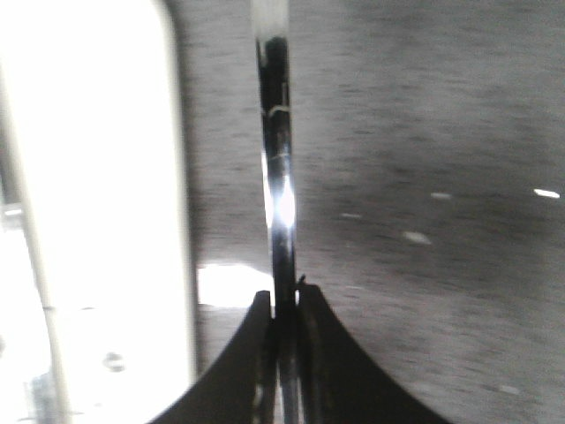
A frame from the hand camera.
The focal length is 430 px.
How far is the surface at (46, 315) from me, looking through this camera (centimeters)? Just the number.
21.4

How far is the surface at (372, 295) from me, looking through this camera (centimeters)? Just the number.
20.3

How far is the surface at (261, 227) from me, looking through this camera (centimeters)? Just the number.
20.5

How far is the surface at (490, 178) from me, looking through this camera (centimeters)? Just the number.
19.6

